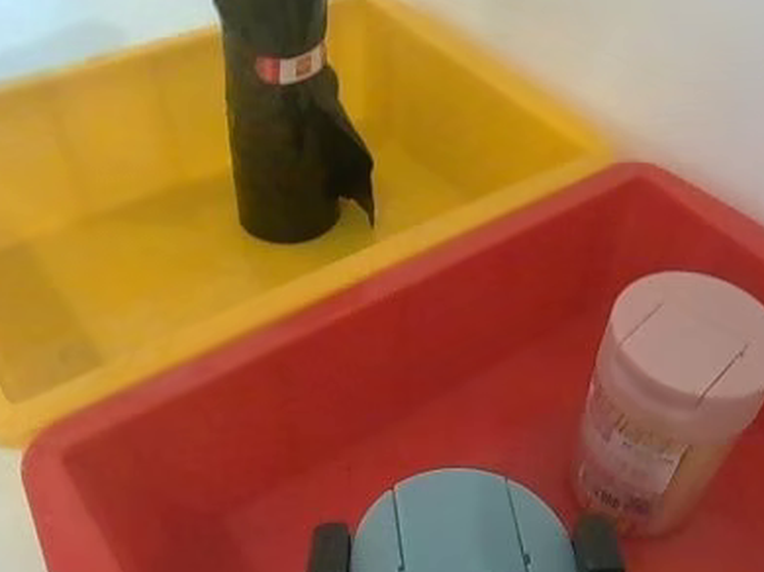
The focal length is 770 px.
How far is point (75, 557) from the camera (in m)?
0.18
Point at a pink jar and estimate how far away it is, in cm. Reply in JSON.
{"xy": [674, 404], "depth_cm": 20.9}
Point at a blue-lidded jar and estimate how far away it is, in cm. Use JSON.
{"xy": [453, 539], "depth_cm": 17.3}
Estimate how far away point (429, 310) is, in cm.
25.9
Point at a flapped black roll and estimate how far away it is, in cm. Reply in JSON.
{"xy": [283, 108], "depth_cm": 29.9}
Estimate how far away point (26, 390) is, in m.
0.29
